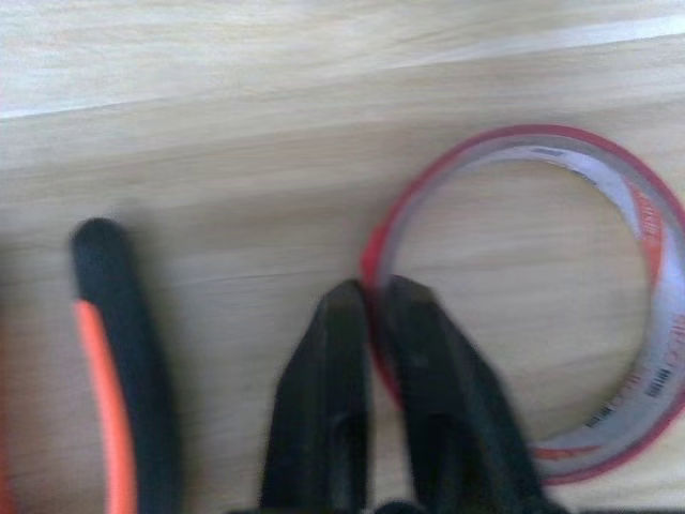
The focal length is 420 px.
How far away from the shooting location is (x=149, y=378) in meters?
0.095

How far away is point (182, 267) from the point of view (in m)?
0.106

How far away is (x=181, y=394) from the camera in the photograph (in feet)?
0.337

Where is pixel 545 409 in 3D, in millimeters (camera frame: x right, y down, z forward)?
(59, 43, 118)

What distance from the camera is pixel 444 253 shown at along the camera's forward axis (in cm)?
11.4

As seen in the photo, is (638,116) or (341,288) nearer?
(341,288)

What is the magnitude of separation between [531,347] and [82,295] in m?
0.116

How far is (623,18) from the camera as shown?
12.6 cm

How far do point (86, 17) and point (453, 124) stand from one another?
0.329 feet

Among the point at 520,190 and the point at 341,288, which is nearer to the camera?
the point at 341,288

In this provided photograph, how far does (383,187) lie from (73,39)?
8.8 cm

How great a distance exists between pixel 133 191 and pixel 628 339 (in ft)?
0.466

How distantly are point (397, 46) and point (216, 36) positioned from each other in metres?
0.049

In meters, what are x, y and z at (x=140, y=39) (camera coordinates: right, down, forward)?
(-0.051, -0.056, 0.108)

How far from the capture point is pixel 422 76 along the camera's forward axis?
0.116 metres

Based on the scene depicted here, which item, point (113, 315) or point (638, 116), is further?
point (638, 116)

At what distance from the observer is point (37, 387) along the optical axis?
0.099 meters

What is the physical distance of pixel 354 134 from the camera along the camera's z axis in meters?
0.113

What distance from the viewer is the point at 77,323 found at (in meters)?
0.102

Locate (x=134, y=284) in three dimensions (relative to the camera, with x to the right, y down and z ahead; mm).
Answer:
(-47, 7, 98)

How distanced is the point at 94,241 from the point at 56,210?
0.019m
